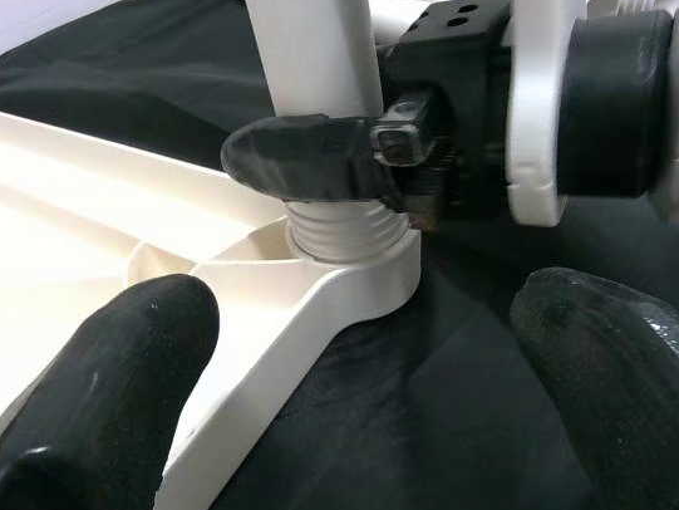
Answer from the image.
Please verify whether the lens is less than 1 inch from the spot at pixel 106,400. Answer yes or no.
no

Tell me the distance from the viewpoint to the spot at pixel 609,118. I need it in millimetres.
115 millimetres from the camera.

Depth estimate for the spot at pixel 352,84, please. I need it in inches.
6.0 inches, roughly.

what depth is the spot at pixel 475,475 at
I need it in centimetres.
That's 14.0 centimetres.

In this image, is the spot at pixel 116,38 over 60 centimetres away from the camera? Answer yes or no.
no

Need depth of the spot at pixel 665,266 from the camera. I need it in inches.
Somewhere near 7.1 inches.

